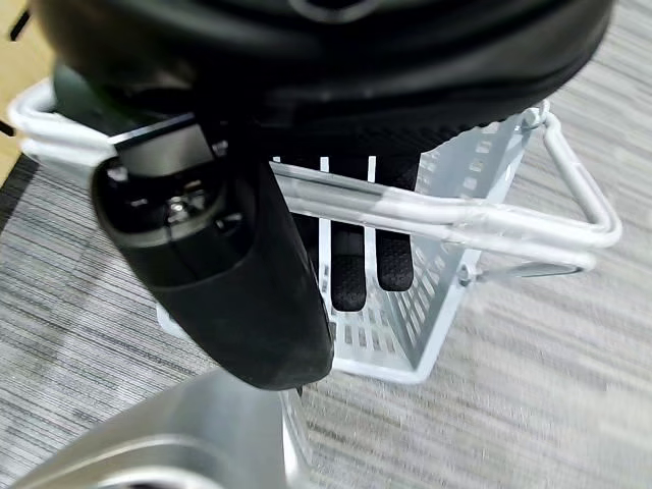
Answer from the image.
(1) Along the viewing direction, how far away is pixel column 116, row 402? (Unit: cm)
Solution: 55.6 centimeters
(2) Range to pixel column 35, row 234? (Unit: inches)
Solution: 23.6 inches
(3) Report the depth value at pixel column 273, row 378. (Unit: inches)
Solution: 3.7 inches
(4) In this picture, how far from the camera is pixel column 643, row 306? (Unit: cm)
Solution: 63.8 centimeters
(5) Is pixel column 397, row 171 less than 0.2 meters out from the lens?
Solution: yes
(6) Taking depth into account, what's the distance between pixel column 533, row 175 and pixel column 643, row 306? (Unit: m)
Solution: 0.354 meters
